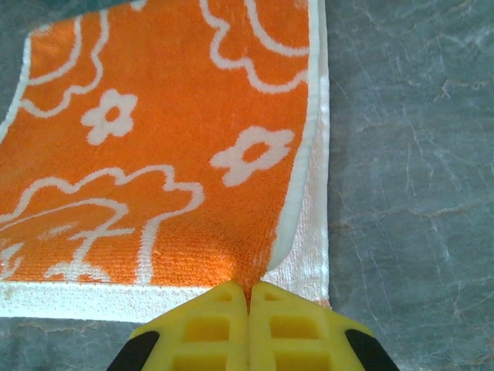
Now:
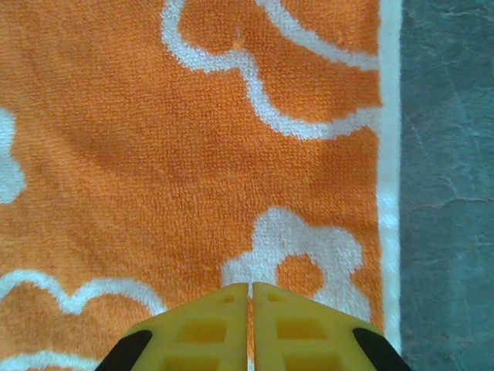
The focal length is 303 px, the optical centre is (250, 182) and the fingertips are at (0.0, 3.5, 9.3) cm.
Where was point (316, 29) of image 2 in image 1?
[282, 42]
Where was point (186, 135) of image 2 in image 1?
[216, 99]
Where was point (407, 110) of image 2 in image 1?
[335, 78]
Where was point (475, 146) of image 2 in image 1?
[377, 95]
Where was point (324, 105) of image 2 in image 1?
[283, 76]
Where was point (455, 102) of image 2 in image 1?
[363, 72]
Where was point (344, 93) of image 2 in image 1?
[293, 68]
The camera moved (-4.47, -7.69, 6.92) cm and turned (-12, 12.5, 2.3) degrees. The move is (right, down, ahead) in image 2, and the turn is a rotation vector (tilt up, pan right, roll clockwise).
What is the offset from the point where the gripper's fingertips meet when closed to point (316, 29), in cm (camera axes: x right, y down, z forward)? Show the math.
In image 1: (282, 42)
Lens distortion: small
With the camera's turn undone = (282, 42) rotated by (12, -12.5, -2.3) degrees = (207, -45)
Shift in x = 207 - 316 = -109 px
Pixels from centre = 207 - 250 = -43 px
Depth = (focal length * move right - pixels from centre * move ahead) / shift = (303 * (-4.47) - (-43) * 6.92) / (-109) = (-1354.41 - (-297.56)) / (-109) = -1056.85 / (-109) = 9.7 cm
Right of the camera = (x - centre x) * depth / focal length = (316 - 250) * 9.7 / 303 = 2.1 cm
Down from the camera = (y - centre y) * depth / focal length = (29 - 182) * 9.7 / 303 = -4.9 cm
From the fingertips = (right, down, depth) - fingertips = (2.1, -4.9, 9.7) - (0.0, 3.5, 9.3) = (2.1, -8.4, 0.4) cm
Would the fingertips close on that exact spot? no
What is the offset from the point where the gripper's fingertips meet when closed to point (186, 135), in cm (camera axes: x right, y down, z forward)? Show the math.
In image 1: (216, 99)
Lens distortion: small
With the camera's turn undone = (216, 99) rotated by (12, -12.5, -2.3) degrees = (134, 21)
Shift in y = 21 - 135 = -114 px
Pixels from centre = 21 - 182 = -161 px
Depth = (focal length * move down - pixels from centre * move ahead) / shift = (303 * (-7.69) - (-161) * 6.92) / (-114) = (-2330.07 - (-1114.12)) / (-114) = -1215.95 / (-114) = 10.7 cm
Right of the camera = (x - centre x) * depth / focal length = (186 - 250) * 10.7 / 303 = -2.3 cm
Down from the camera = (y - centre y) * depth / focal length = (135 - 182) * 10.7 / 303 = -1.7 cm
From the fingertips = (right, down, depth) - fingertips = (-2.3, -1.7, 10.7) - (0.0, 3.5, 9.3) = (-2.3, -5.2, 1.4) cm
Would the fingertips close on that exact spot? no
